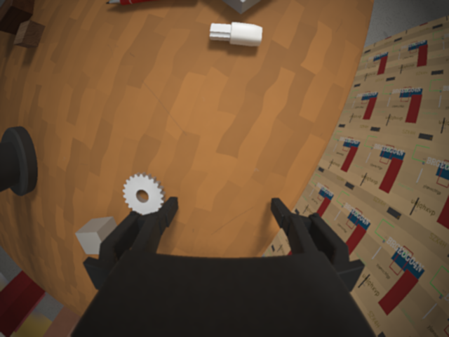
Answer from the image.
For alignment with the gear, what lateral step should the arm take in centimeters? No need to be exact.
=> It comes to 6 cm to the left.
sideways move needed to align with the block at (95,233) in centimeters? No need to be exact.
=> It comes to 11 cm to the left.
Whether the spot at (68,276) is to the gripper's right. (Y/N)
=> N
